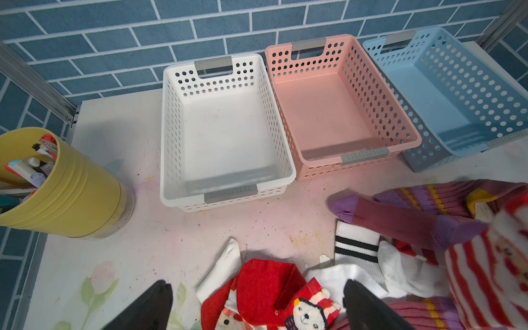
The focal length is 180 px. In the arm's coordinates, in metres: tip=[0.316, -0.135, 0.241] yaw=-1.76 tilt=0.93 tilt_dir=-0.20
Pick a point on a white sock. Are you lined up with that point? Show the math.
White sock: pixel (226, 268)
Going straight down, the gripper lands at: (256, 277)
Error right in the picture ≈ -0.049 m
Error up in the picture ≈ 0.011 m
Picture right, in the arm's axes = (cos(yaw), sin(yaw)) = (cos(-1.76), sin(-1.76)) = (-0.188, -0.982)
Picture up, in the arm's axes = (-sin(yaw), cos(yaw)) = (0.982, -0.188)
Move = error right × picture right + error up × picture up = -0.049 × (-0.188, -0.982) + 0.011 × (0.982, -0.188) = (0.020, 0.046) m
New position = tip + move = (0.316, -0.135) + (0.020, 0.046) = (0.336, -0.089) m
Distance to move = √(0.020² + 0.046²) = 0.050 m
Lined up (within 0.02 m)? 0.050 ≥ 0.02, so no
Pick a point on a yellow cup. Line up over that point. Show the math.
Yellow cup: pixel (81, 204)
Going straight down, the gripper lands at: (256, 277)
Error right in the picture ≈ -0.241 m
Error up in the picture ≈ 0.085 m
Picture right, in the arm's axes = (cos(yaw), sin(yaw)) = (cos(-1.76), sin(-1.76)) = (-0.188, -0.982)
Picture up, in the arm's axes = (-sin(yaw), cos(yaw)) = (0.982, -0.188)
Move = error right × picture right + error up × picture up = -0.241 × (-0.188, -0.982) + 0.085 × (0.982, -0.188) = (0.129, 0.221) m
New position = tip + move = (0.316, -0.135) + (0.129, 0.221) = (0.445, 0.086) m
Distance to move = √(0.129² + 0.221²) = 0.256 m
Already lined up (within 0.02 m)? 0.256 ≥ 0.02, so no
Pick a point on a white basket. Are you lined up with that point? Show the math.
White basket: pixel (228, 162)
Going straight down, the gripper lands at: (256, 277)
Error right in the picture ≈ -0.059 m
Error up in the picture ≈ 0.200 m
Picture right, in the arm's axes = (cos(yaw), sin(yaw)) = (cos(-1.76), sin(-1.76)) = (-0.188, -0.982)
Picture up, in the arm's axes = (-sin(yaw), cos(yaw)) = (0.982, -0.188)
Move = error right × picture right + error up × picture up = -0.059 × (-0.188, -0.982) + 0.200 × (0.982, -0.188) = (0.207, 0.020) m
New position = tip + move = (0.316, -0.135) + (0.207, 0.020) = (0.523, -0.115) m
Distance to move = √(0.207² + 0.020²) = 0.208 m
Lined up (within 0.02 m)? 0.208 ≥ 0.02, so no
